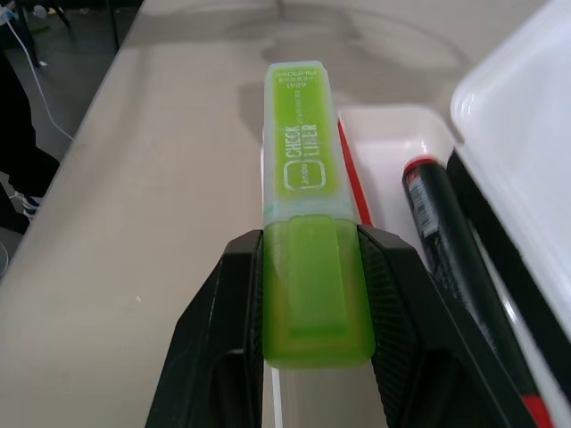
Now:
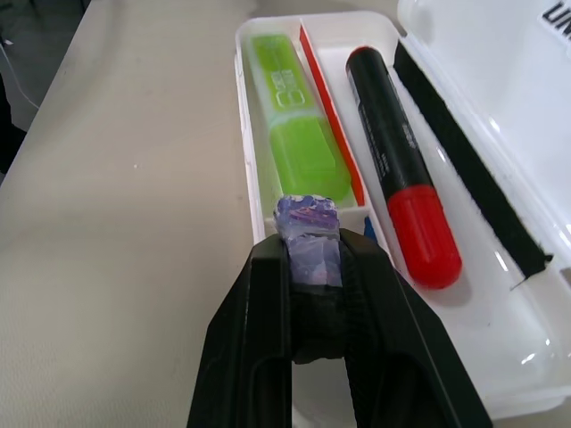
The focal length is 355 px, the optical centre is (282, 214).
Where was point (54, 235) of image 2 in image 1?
[33, 317]
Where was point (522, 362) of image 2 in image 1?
out of view
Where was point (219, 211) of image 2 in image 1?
hidden
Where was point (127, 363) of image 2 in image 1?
out of view
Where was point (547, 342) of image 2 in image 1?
out of view
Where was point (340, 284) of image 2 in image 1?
on the gripper
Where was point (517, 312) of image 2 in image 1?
out of view
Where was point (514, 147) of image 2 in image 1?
out of view
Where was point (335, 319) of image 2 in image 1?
on the gripper
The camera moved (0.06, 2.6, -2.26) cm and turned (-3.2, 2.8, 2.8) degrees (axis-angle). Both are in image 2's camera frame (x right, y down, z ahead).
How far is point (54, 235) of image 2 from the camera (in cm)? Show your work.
Match in image 1: (33, 317)
Lens distortion: small
With the camera's turn undone = (33, 317) rotated by (3.2, -2.8, -2.8) degrees = (15, 312)
Disparity in y = 312 - 235 = 77 px
Pixels from centre = 312 - 214 = 98 px
Depth = (focal length · move down - pixels from centre · move ahead) / disparity = (355 · 2.6 - 98 · (-2.26)) / 77 = (923 - (-221.48)) / 77 = 1144.48 / 77 = 14.9 cm
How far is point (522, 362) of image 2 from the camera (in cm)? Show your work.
Match in image 1: out of view, so can't triangulate
Depth by eye ≈ 11.8 cm
